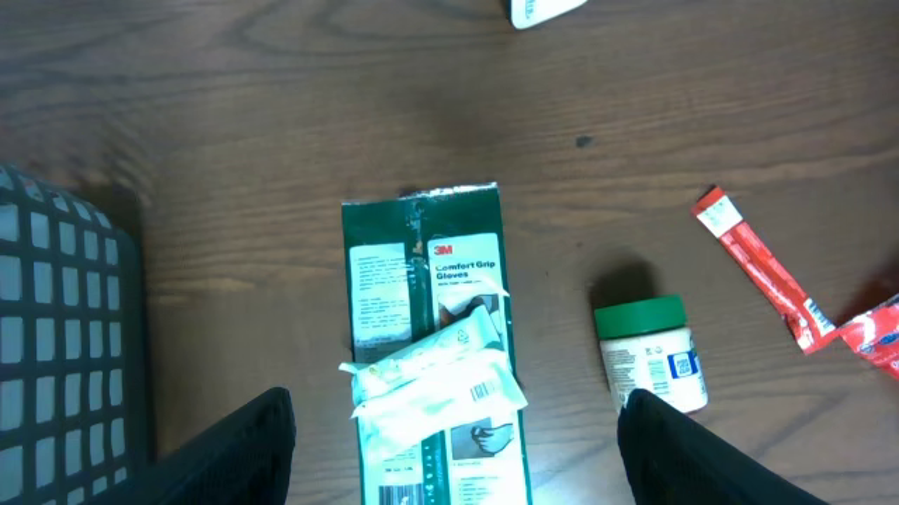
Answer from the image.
The separation between the fingertips and the red snack packet at pixel (x=717, y=211) measures 385 mm.
